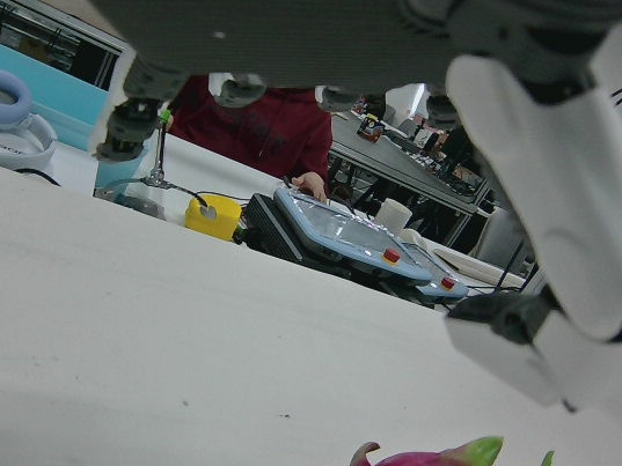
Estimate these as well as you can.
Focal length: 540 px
Seen from the camera, the spot at (4, 119) lies at a depth of 27.2in.
Between the spot at (505, 148) and the spot at (131, 402), the lens is nearest to the spot at (505, 148).
Along the camera's viewing axis, the spot at (311, 389) is 21.1in out.
In this image, the depth of the spot at (422, 312) is roughly 34.8in.
Along the camera's viewing axis, the spot at (565, 434) is 29.9in out.
